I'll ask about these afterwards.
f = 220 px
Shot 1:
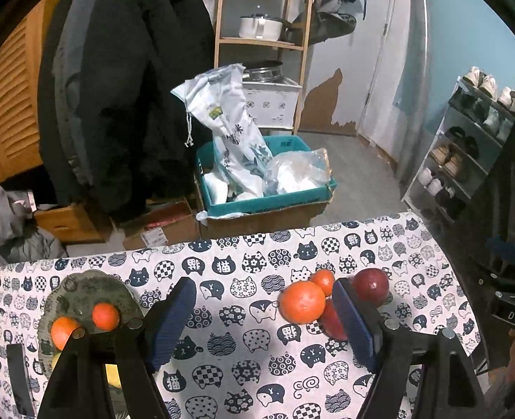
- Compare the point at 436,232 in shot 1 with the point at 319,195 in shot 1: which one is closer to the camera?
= point at 319,195 in shot 1
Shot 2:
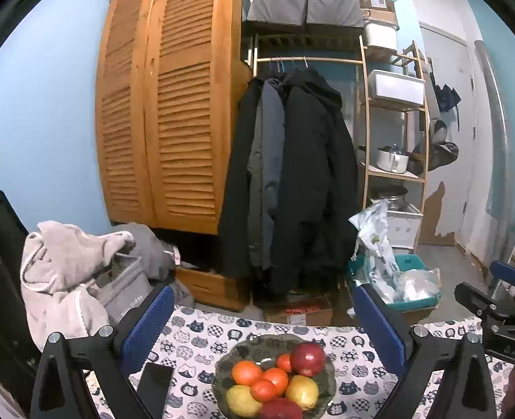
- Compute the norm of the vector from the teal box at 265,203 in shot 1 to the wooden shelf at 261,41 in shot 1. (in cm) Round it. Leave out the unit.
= 51
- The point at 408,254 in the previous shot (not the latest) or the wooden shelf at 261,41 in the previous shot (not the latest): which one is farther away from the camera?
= wooden shelf at 261,41 in the previous shot (not the latest)
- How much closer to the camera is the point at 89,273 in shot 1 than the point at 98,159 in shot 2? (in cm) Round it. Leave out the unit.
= 61
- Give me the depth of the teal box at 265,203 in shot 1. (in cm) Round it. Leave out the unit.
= 51
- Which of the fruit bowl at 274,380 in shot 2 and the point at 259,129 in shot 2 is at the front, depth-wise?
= fruit bowl at 274,380 in shot 2
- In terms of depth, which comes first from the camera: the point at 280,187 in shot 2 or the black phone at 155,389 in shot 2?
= black phone at 155,389 in shot 2
